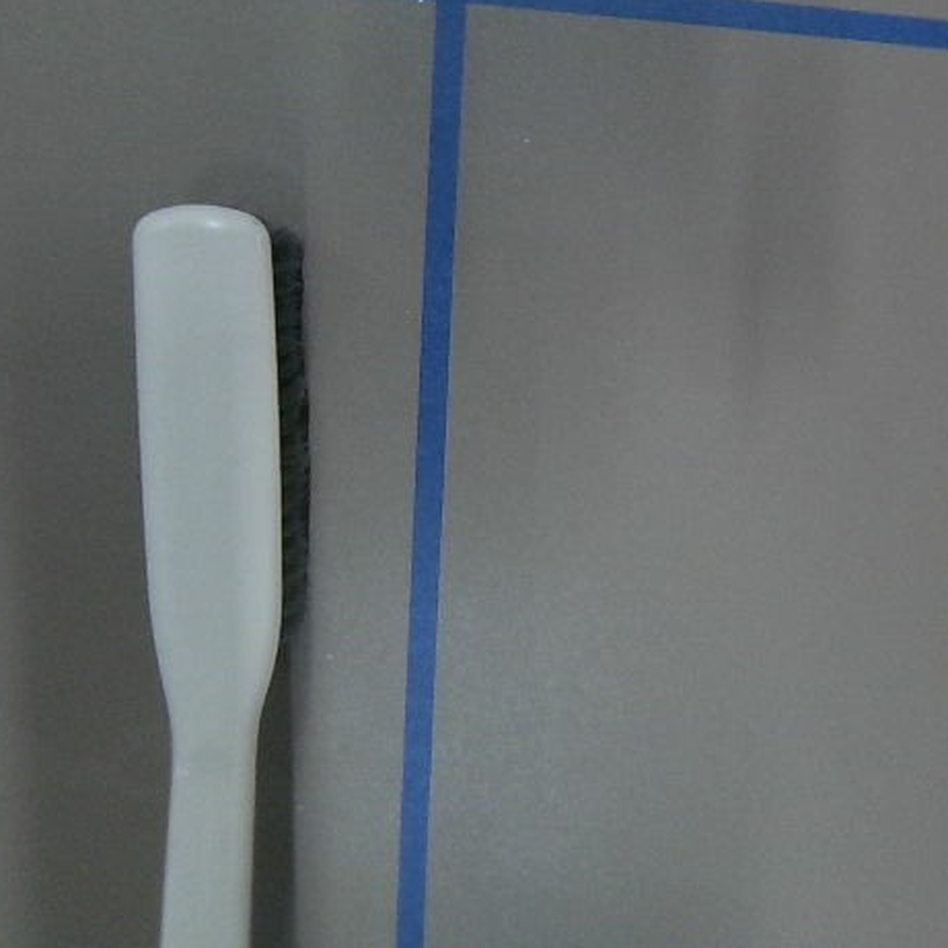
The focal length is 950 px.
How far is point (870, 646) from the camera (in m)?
0.352
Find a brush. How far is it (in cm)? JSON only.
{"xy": [219, 284], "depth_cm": 28.0}
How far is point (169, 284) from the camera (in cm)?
27.7
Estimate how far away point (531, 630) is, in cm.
33.9
